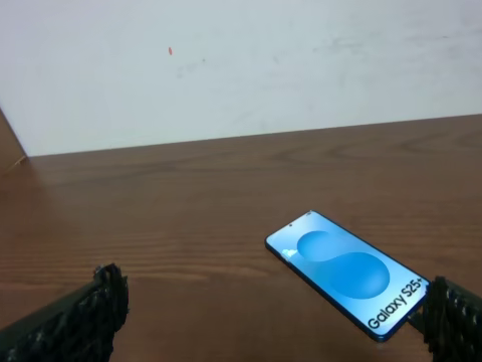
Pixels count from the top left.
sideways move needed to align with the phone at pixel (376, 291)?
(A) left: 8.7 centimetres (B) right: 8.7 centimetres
B
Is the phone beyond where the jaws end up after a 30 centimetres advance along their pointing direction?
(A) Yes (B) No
B
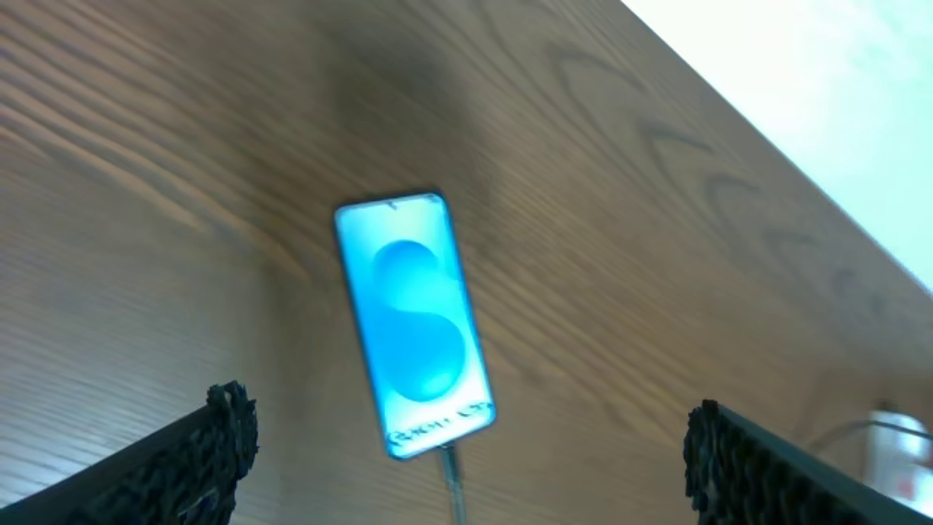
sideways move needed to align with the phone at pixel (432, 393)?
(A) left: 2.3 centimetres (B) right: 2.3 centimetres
A
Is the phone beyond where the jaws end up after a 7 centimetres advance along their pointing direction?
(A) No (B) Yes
B
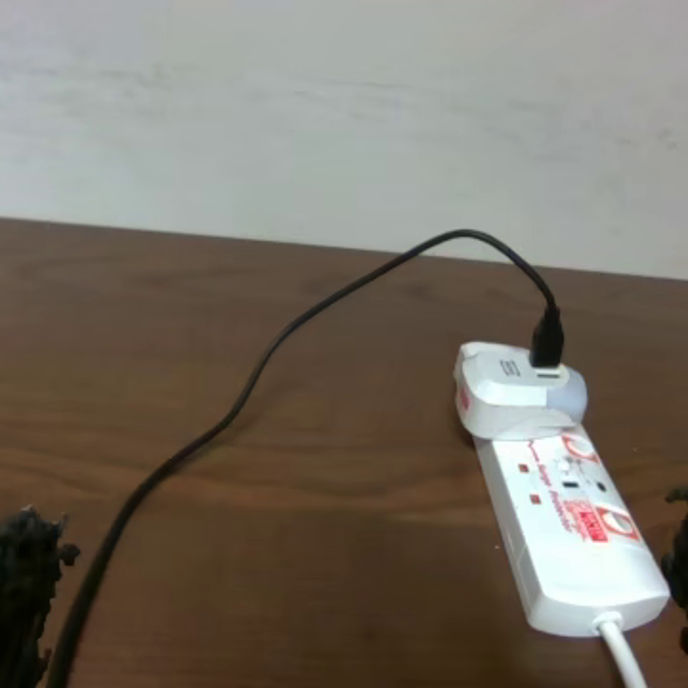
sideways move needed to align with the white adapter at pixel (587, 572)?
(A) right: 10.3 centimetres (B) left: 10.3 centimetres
A
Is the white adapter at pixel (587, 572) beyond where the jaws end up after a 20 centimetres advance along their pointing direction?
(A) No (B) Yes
A
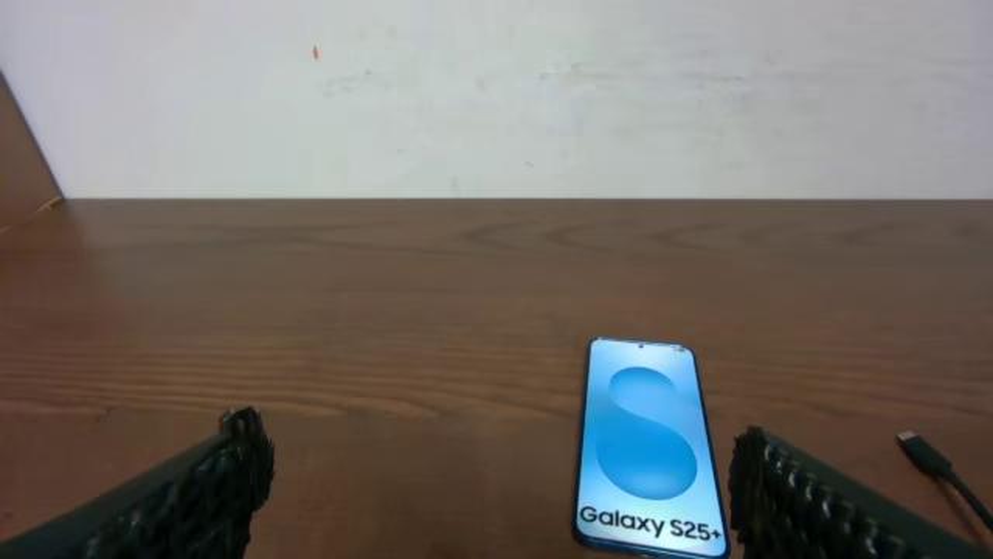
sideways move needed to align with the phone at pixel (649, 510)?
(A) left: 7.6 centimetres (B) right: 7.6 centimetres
B
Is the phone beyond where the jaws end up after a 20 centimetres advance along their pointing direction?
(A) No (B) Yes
A
